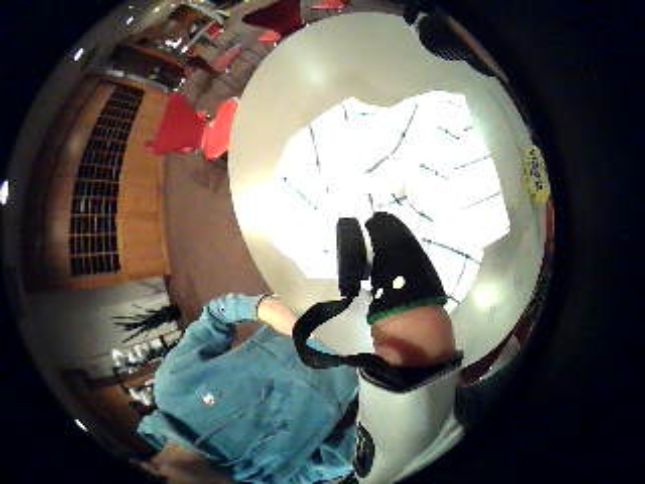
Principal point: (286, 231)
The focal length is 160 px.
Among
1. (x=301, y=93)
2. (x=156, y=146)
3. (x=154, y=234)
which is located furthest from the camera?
(x=154, y=234)

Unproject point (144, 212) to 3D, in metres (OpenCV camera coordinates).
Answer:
(-2.350, -0.309, 2.001)

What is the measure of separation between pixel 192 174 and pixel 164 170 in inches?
51.87

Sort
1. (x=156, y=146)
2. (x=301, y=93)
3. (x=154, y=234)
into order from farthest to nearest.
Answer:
(x=154, y=234), (x=156, y=146), (x=301, y=93)

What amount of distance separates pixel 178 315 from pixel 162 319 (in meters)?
0.321

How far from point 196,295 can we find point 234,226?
1.218 metres

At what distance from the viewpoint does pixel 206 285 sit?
1640 millimetres

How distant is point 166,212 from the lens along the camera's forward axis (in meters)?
2.204

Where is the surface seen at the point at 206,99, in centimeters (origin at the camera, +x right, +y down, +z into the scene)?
(-117.6, -195.0, 169.6)

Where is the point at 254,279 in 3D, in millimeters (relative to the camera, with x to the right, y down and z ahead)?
(-258, 397, 1250)

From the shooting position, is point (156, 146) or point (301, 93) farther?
point (156, 146)

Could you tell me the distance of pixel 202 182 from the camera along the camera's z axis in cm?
161.9

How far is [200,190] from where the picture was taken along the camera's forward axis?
1642 millimetres

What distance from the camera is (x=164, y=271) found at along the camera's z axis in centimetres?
212.3

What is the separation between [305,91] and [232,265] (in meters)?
1.392

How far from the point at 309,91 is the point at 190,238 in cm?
201.3

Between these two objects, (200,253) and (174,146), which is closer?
(174,146)

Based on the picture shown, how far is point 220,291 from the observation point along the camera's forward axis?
1511 millimetres

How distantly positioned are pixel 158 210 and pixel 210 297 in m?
1.842

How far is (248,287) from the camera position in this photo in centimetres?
129.3

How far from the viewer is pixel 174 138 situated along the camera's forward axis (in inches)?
33.04

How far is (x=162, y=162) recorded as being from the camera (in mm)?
2330

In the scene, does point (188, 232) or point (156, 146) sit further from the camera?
point (188, 232)
